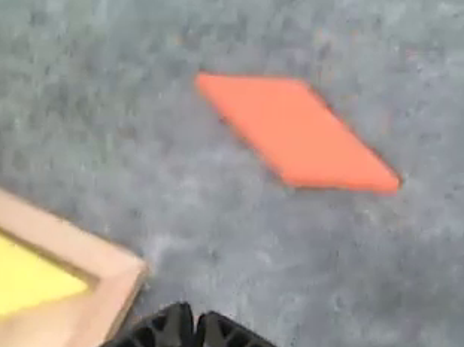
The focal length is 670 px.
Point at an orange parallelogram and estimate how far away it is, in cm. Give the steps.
Location: (297, 131)
Opposite edges: (267, 163), (326, 102)
Size in pixels = sqrt((326 - 267)^2 + (163 - 102)^2) = 85 px
True size: about 3.0 cm
Depth = focal length * true size / size in pixels = 670 * 3.0 / 85 = 23.6 cm
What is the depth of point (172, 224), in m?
0.218
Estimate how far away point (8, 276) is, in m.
0.206
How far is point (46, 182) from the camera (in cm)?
22.4
